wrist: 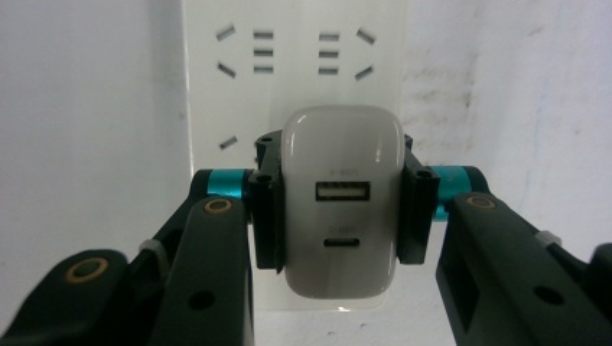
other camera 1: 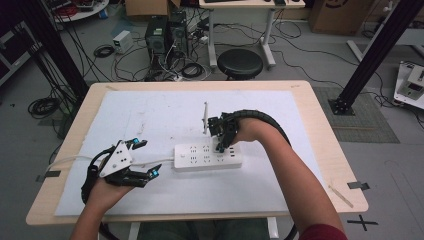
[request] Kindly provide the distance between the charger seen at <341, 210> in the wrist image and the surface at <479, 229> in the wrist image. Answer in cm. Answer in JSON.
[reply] {"result_cm": 3.6}
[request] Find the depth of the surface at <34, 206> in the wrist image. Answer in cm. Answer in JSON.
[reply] {"result_cm": 15.9}
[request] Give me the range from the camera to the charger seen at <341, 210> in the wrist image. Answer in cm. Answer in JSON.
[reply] {"result_cm": 9.0}
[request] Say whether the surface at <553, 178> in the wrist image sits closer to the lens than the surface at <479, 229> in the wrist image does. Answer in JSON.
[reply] {"result": false}
